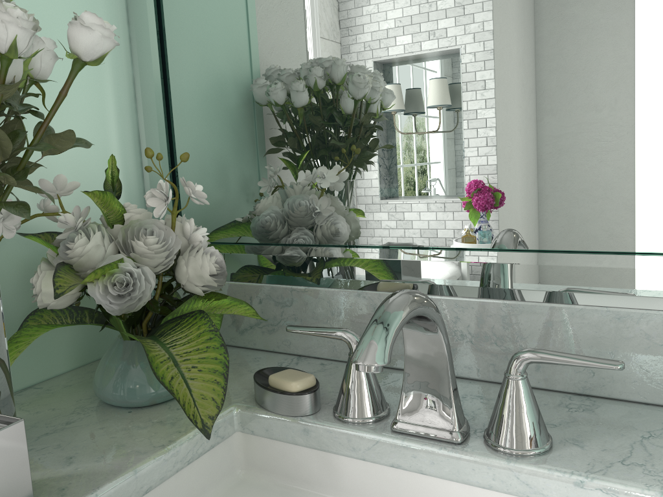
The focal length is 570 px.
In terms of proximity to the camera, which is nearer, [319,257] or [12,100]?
[12,100]

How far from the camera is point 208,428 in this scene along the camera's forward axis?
76 cm

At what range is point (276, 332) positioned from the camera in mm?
1097

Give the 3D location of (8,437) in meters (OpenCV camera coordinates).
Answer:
(-0.34, 0.22, 0.60)

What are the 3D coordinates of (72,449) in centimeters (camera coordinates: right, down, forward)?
(-35, 30, 77)

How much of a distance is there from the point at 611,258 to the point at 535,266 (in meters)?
0.10

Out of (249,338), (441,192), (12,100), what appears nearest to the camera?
(12,100)

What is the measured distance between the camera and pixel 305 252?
3.41 feet

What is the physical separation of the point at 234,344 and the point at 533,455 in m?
0.65

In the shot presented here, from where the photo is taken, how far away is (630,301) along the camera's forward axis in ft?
2.58

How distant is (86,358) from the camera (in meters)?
1.11

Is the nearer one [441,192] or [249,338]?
[441,192]

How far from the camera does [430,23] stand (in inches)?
35.0

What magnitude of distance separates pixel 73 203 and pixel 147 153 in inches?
14.8

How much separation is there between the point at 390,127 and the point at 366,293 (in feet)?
0.93

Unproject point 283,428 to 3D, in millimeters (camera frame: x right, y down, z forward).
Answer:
(-69, 294, 829)

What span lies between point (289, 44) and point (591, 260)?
61 centimetres

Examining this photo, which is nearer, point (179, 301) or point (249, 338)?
point (179, 301)

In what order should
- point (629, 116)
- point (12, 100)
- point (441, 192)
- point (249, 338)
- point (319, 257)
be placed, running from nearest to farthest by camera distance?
point (12, 100), point (629, 116), point (441, 192), point (319, 257), point (249, 338)

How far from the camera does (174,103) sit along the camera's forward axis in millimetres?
1170

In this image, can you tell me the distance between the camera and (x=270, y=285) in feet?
3.58

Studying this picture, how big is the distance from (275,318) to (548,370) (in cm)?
49

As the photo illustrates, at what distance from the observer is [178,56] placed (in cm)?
115
